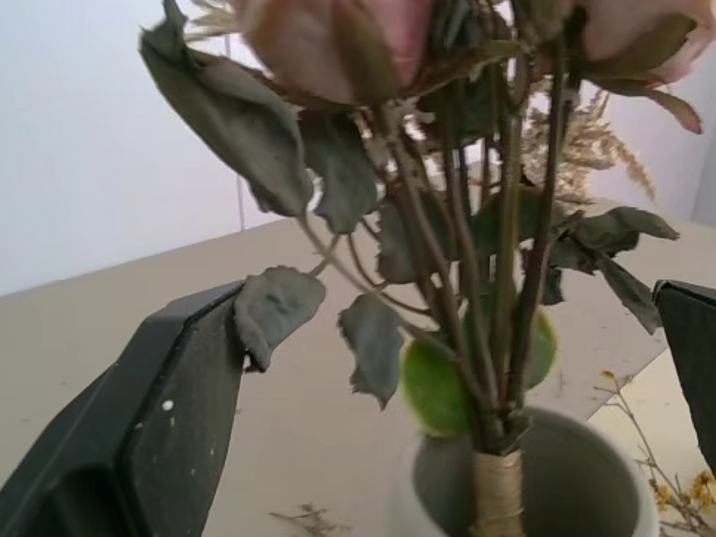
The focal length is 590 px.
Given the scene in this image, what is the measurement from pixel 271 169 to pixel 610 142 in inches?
3.52

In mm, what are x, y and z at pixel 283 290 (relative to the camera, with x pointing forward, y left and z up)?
(102, 13, -4)

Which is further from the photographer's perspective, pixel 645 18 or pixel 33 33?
pixel 33 33

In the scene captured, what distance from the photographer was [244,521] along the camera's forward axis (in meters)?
0.288

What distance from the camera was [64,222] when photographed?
48.0cm

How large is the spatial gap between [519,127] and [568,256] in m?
0.043

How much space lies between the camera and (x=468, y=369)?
0.442 ft

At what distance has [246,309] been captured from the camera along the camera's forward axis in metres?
0.094

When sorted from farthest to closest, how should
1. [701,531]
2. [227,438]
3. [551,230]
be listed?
[701,531] > [551,230] > [227,438]

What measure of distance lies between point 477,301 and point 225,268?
434mm

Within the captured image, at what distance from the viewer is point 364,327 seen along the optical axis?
0.384 feet

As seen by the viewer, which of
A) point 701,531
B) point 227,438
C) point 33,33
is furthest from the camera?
point 33,33

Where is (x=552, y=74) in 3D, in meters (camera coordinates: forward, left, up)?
(0.116, -0.040, 0.040)

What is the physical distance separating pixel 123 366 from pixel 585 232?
0.118 metres

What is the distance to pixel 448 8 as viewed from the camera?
4.04 inches

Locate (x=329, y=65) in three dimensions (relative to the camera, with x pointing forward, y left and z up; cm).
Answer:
(9.9, 0.5, 3.5)

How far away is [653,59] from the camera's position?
0.109 metres

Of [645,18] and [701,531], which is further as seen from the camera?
[701,531]

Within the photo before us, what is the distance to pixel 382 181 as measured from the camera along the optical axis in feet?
0.394

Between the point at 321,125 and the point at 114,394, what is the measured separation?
0.068 m

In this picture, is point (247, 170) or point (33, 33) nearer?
point (247, 170)

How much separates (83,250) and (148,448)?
48.2cm

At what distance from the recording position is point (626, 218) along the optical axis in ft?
0.486
